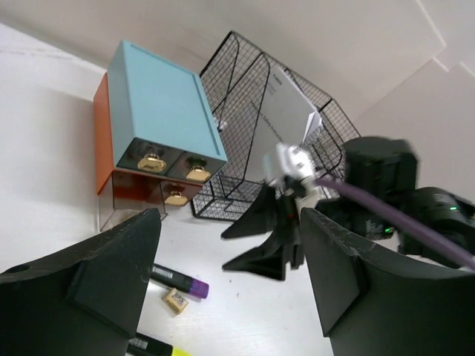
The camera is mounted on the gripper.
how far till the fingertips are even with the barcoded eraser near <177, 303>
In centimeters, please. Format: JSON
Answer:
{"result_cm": 4.7}
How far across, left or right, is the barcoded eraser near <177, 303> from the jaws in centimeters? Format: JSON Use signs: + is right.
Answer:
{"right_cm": -8.6}
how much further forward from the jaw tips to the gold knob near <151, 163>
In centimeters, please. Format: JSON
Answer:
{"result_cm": 19.8}
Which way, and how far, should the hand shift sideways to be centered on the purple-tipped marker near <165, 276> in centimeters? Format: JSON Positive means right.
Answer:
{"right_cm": -10.5}
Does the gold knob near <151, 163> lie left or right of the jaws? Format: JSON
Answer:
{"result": "left"}
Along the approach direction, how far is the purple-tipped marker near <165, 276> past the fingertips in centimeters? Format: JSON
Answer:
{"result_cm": 8.4}
